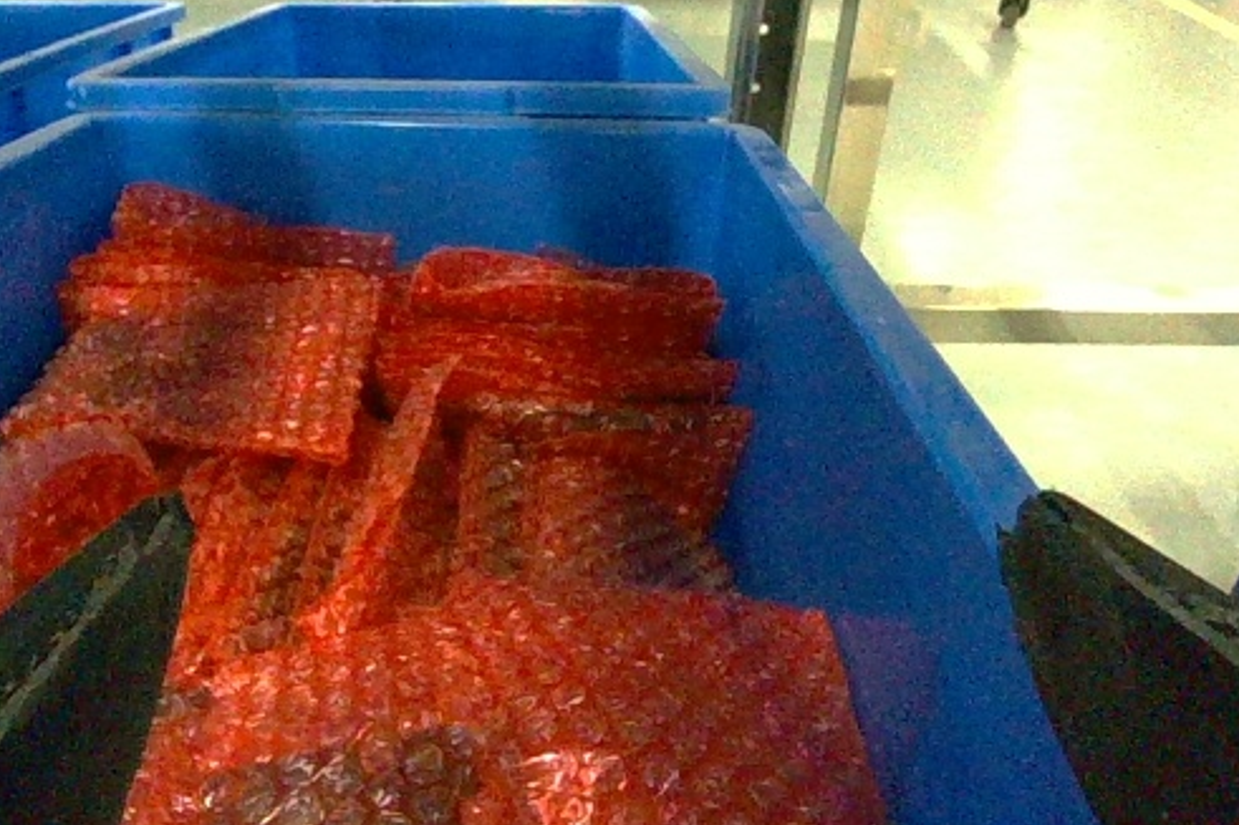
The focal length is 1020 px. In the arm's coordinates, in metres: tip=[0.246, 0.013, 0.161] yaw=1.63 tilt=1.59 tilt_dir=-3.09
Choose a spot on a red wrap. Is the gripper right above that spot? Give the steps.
Red wrap: pixel (510, 679)
Where the gripper would land: below the picture
Offset right in the picture ≈ -0.007 m
Offset up in the picture ≈ 0.093 m
Picture right, in the arm's axes = (cos(yaw), sin(yaw)) = (cos(1.63), sin(1.63)) = (-0.059, 0.998)
Picture up, in the arm's axes = (-sin(yaw), cos(yaw)) = (-0.998, -0.059)
Move = offset right · picture right + offset up · picture up = -0.007 · (-0.059, 0.998) + 0.093 · (-0.998, -0.059) = (-0.092, -0.012) m
Goal = tip + move = (0.246, 0.013) + (-0.092, -0.012) = (0.154, 0.001) m
Distance to move = √((-0.092)² + (-0.012)²) = 0.093 m
Lined up (within 0.02 m)? 0.093 ≥ 0.02, so no
